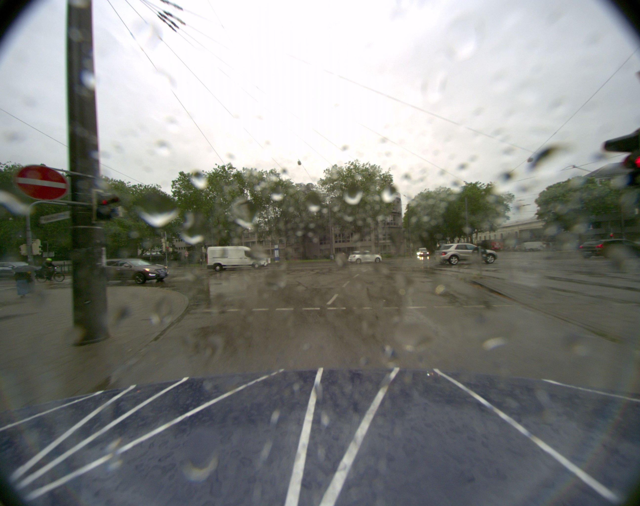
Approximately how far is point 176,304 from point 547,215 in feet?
198

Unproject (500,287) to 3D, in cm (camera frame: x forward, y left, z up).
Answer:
(778, -622, -112)

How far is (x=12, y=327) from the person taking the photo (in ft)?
20.3

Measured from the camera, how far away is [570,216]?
41.0m

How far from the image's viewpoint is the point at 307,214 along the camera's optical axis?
169 feet

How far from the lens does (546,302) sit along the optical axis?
240 inches

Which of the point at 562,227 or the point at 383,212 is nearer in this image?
the point at 383,212

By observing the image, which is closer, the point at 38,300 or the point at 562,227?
the point at 38,300

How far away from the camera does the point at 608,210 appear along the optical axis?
134 ft

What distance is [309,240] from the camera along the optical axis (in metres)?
59.3

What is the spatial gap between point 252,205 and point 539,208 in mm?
56875

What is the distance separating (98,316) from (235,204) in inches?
1456

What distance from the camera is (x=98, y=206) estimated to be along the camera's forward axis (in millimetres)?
4166

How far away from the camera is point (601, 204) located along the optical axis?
129 ft

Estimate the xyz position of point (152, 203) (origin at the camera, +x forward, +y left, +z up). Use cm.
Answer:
(6272, 4707, 1437)

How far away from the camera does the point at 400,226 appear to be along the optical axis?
61.2 m

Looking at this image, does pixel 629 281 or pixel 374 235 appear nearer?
pixel 629 281

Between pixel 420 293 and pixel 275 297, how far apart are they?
5.46 metres

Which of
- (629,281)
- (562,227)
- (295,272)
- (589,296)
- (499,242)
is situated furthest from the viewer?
(499,242)

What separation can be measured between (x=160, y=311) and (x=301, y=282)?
21.9ft

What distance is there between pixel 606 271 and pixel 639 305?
29.2 feet

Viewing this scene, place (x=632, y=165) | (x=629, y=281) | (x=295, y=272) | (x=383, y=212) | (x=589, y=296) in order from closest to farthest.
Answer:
(x=632, y=165)
(x=589, y=296)
(x=629, y=281)
(x=295, y=272)
(x=383, y=212)

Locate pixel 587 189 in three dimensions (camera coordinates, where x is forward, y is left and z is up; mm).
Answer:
(39141, -46325, 11415)
